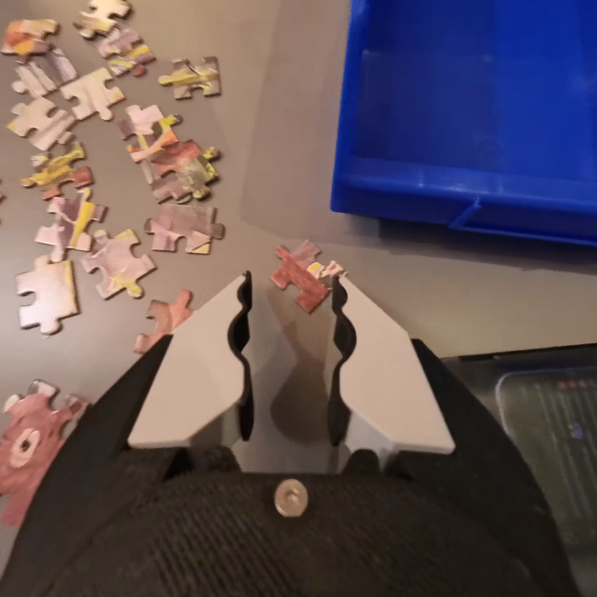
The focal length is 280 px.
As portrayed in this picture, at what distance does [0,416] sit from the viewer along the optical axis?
0.145m

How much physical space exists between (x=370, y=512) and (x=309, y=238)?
0.144 meters

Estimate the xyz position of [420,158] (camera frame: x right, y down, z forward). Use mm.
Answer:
(78, -90, 185)

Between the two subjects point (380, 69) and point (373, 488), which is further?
point (380, 69)

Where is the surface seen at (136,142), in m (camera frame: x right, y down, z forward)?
(-0.107, -0.102, 0.186)

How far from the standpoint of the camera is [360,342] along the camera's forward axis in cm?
9.1

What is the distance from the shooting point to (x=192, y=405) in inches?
2.74

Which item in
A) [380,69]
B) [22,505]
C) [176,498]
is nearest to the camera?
[176,498]

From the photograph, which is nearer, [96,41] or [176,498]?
[176,498]

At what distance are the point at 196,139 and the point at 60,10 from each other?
159 millimetres

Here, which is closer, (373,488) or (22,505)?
(373,488)

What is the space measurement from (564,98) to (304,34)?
0.608ft

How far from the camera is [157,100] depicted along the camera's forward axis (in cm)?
19.5

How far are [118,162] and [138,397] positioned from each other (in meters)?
0.177

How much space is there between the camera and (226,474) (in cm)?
5.3

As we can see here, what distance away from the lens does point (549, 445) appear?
133 mm

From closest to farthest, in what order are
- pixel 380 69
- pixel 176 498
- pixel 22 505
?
pixel 176 498, pixel 22 505, pixel 380 69

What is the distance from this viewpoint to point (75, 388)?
0.149 meters

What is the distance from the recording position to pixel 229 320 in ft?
0.323

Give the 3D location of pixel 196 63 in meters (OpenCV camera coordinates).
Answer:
(-0.073, -0.166, 0.202)

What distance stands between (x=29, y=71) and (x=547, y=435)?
1.258ft

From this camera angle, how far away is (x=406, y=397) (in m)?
0.073

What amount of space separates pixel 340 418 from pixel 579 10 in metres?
0.341
